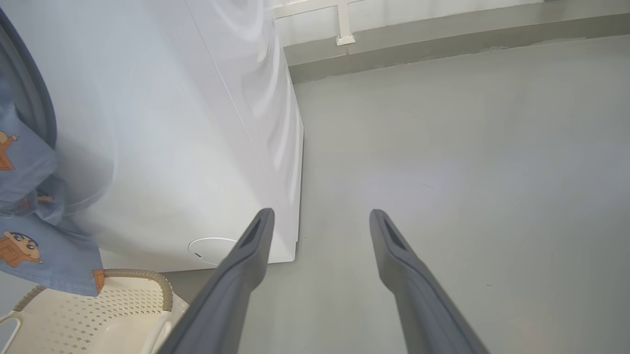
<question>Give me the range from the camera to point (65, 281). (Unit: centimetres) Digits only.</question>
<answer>32.3</answer>
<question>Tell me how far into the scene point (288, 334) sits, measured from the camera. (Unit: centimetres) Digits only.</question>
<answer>39.8</answer>
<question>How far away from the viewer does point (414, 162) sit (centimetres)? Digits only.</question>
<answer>58.6</answer>
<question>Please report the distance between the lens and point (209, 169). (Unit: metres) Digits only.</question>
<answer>0.259</answer>
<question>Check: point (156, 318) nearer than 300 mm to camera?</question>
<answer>No.</answer>
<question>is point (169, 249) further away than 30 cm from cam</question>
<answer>Yes.</answer>
